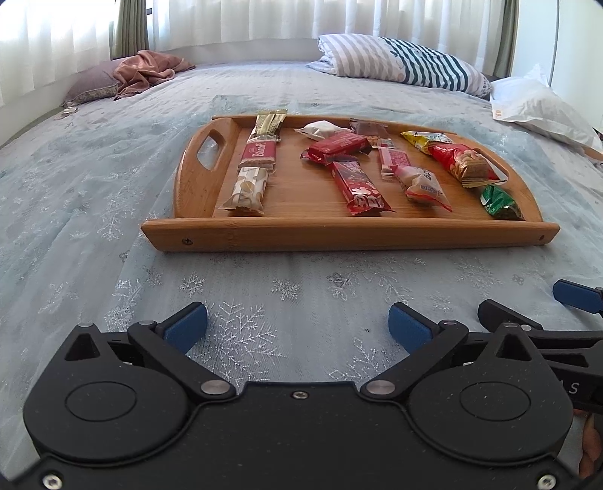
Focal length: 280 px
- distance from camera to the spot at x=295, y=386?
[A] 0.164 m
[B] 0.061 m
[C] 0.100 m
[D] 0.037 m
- B
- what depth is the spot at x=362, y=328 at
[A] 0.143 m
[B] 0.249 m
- A
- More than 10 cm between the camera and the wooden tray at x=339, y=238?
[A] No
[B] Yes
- B
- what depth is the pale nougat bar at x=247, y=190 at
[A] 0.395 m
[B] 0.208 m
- B
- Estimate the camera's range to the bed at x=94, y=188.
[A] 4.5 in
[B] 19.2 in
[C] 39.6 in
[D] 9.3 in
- D
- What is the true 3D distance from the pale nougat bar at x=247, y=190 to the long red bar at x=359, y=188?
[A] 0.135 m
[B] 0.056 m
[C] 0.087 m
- C
